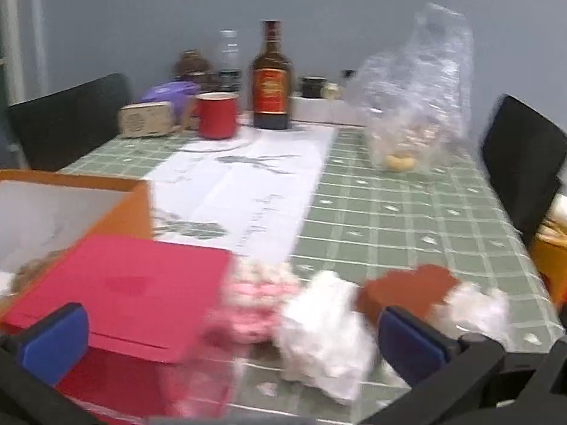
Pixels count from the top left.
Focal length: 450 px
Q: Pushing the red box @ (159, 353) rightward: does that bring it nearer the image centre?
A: yes
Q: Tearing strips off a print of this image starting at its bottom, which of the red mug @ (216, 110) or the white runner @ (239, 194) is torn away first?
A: the white runner
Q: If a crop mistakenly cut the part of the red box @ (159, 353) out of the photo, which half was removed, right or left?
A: left
